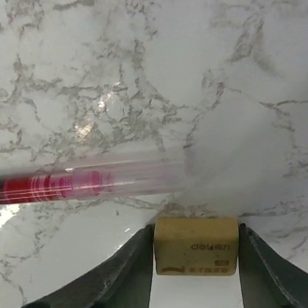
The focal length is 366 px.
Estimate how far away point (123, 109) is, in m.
0.119
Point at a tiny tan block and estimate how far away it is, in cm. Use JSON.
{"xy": [195, 249], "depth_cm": 14.0}
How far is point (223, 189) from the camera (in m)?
0.138
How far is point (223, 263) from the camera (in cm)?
14.3
